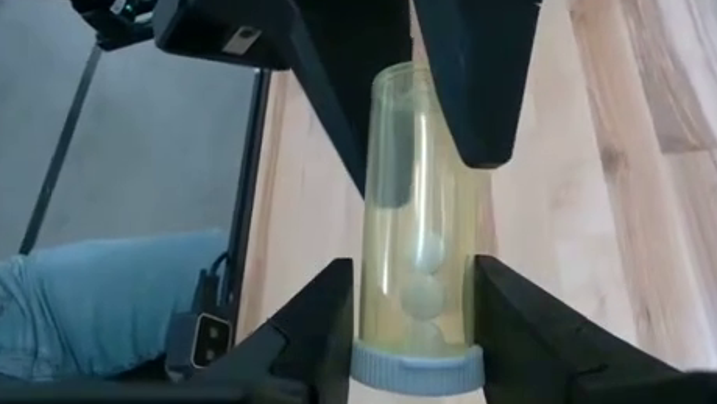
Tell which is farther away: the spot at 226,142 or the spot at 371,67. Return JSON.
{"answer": "spot at 226,142"}
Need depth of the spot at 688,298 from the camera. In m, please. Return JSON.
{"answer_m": 0.343}
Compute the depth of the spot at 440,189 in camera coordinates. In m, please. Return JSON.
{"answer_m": 0.097}
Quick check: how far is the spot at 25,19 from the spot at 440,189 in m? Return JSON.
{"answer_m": 3.139}
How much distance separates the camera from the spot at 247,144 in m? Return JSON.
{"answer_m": 0.548}
